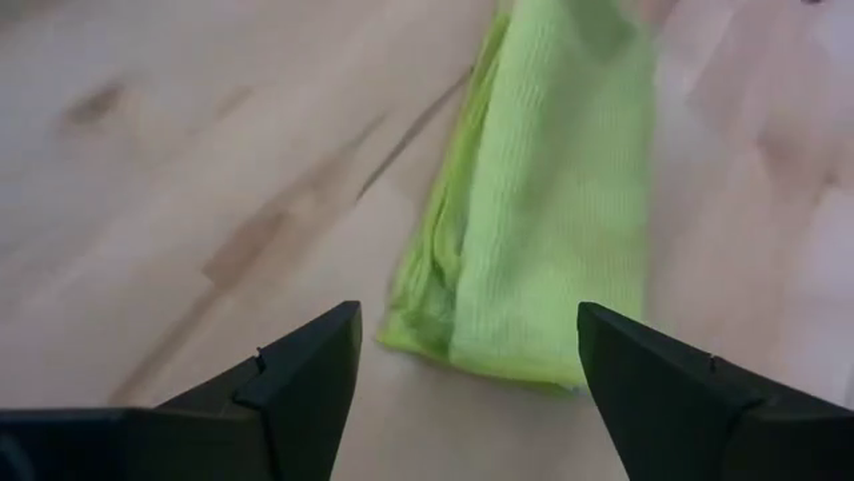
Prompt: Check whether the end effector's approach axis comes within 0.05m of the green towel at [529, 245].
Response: yes

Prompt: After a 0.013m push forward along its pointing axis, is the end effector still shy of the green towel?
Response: yes

